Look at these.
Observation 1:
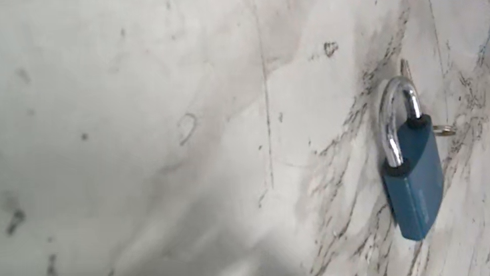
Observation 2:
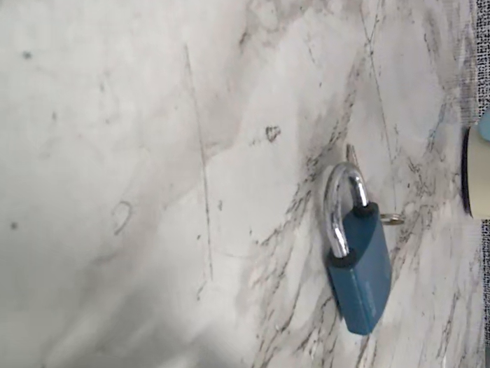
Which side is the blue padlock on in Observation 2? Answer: right
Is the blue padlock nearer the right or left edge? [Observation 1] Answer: right
